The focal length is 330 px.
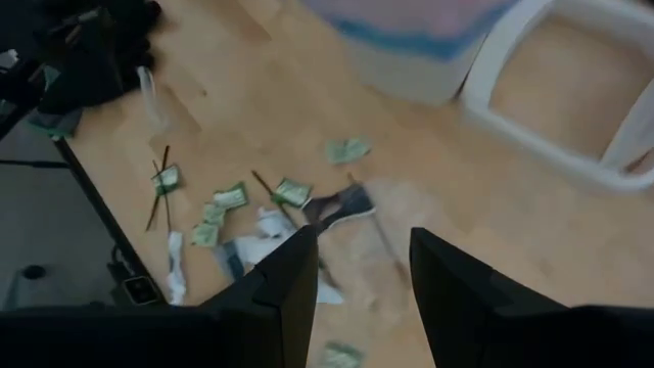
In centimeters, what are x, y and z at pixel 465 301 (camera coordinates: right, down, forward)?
(2.8, 2.4, 6.7)

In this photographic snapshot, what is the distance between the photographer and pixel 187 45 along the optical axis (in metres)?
0.539

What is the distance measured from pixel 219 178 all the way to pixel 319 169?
15.3 cm

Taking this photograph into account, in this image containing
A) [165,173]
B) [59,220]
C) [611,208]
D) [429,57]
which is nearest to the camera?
[429,57]

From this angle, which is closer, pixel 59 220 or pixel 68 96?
pixel 68 96

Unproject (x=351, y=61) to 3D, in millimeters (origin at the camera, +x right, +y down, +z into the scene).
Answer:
(32, -174, 466)

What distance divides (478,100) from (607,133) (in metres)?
0.154

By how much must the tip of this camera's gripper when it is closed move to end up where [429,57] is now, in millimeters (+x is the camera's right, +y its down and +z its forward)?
(65, -113, 135)

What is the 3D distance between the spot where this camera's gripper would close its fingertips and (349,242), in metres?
0.327

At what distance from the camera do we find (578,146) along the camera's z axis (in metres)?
0.383

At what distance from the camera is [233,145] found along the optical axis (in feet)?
1.613

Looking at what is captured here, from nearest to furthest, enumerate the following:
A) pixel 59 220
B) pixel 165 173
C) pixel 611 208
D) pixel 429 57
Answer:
1. pixel 429 57
2. pixel 611 208
3. pixel 165 173
4. pixel 59 220

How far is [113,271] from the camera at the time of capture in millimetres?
462

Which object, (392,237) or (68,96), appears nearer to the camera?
(392,237)

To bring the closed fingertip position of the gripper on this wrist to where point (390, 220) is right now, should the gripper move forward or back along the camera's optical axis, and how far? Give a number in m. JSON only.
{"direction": "forward", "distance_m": 0.314}

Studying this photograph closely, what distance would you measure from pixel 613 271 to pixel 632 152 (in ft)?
0.430

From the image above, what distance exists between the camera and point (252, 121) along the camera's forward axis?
49.0cm

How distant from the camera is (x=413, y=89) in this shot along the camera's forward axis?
1.372ft

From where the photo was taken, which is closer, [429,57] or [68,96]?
[429,57]

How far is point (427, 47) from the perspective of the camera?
233mm

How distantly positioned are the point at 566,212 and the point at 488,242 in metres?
0.092

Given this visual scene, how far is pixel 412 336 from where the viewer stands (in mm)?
397

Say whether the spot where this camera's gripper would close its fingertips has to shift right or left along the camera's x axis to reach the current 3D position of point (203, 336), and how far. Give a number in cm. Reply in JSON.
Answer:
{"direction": "left", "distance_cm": 2.4}

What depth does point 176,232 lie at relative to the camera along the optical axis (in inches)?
19.26

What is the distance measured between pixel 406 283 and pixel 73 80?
591 mm

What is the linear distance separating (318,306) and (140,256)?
28.8cm

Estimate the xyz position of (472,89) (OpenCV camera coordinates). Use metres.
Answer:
(0.167, -0.110, 0.380)
